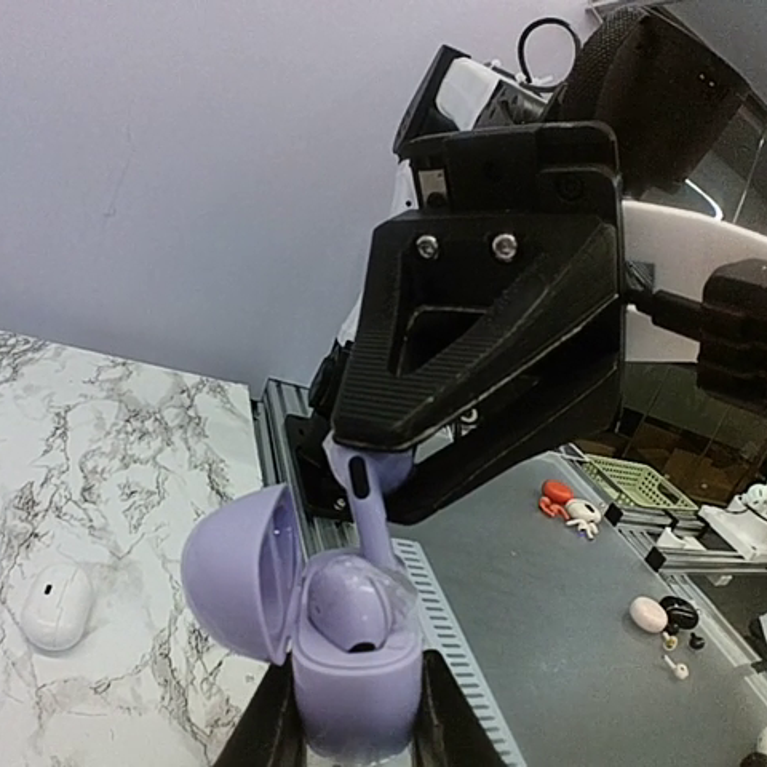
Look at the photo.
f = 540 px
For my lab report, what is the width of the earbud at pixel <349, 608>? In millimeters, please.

12 mm

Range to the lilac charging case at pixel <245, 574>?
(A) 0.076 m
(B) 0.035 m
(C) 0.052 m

(A) 0.076 m

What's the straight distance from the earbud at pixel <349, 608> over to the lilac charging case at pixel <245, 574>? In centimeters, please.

1.6 cm

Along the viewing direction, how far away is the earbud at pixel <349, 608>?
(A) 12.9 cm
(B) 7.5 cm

(B) 7.5 cm

